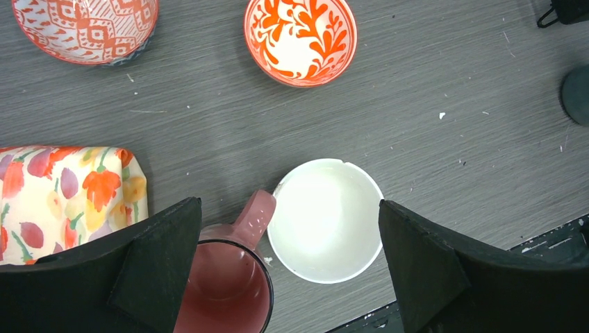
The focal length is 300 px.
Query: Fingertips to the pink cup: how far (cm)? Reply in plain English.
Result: It measures 20.3 centimetres.
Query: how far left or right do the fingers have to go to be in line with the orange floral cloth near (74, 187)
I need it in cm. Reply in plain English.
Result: From here, 18.7 centimetres to the left.
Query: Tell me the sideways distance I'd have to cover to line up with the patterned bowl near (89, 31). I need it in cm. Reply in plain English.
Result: 20.5 centimetres to the left, roughly.
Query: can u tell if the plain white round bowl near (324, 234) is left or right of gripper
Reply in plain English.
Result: My answer: right.
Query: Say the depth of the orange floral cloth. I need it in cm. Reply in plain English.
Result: Its depth is about 25.7 centimetres.
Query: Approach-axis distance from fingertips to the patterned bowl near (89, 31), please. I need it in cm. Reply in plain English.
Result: 21.7 centimetres forward.
